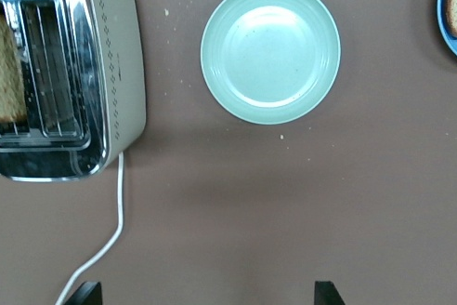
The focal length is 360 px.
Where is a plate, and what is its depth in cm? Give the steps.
Pixel: (271, 44)
Edge pixels: (201, 52), (340, 52)
Apparent size = 340 - 201 = 139 px
Actual size ≈ 19.9 cm
Distance from the camera = focal length × actual size / apparent size = 360 × 19.9 / 139 = 51.5 cm
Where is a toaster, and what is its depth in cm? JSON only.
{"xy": [69, 9], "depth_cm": 35.3}
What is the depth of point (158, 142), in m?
0.580
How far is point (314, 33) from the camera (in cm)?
51.3
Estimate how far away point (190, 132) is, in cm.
57.3
